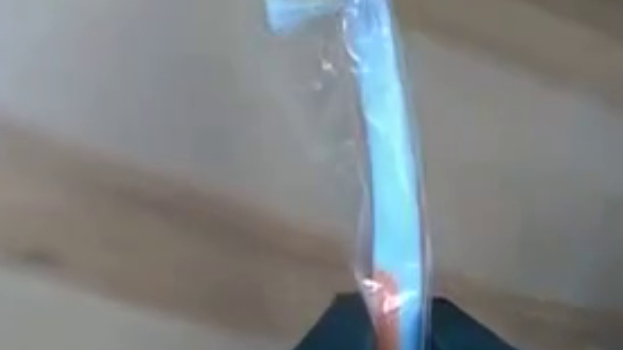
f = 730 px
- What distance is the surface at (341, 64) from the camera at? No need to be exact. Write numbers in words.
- Nine centimetres
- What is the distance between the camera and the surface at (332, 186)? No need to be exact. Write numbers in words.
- Twelve centimetres
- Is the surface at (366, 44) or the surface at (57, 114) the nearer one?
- The surface at (366, 44)
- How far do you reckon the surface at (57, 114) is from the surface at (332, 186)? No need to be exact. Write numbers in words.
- Four centimetres
